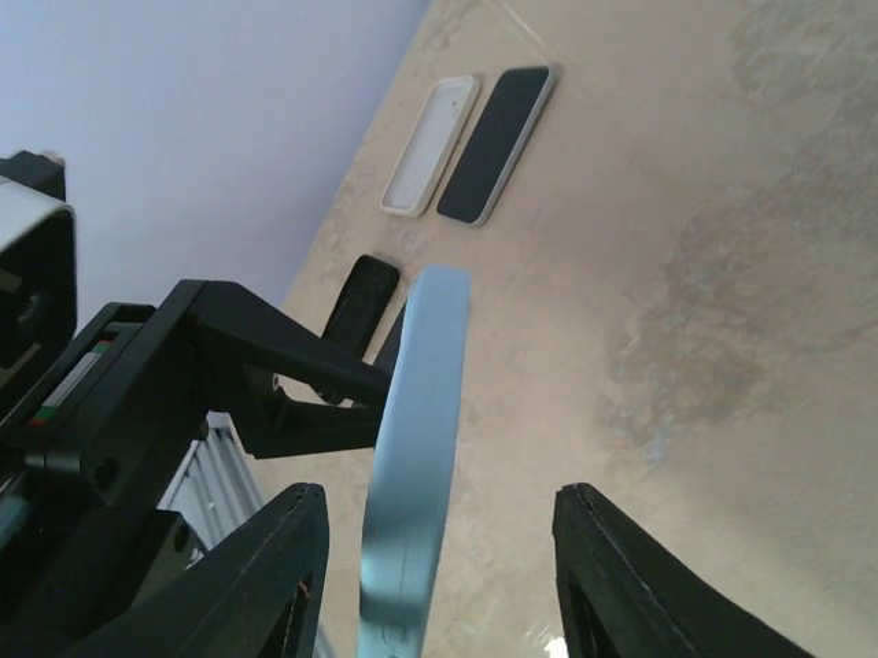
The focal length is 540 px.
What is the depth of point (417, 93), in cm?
62.0
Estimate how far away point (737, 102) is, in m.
0.319
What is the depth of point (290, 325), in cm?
16.2
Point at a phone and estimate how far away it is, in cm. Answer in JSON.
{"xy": [519, 95], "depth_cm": 46.3}
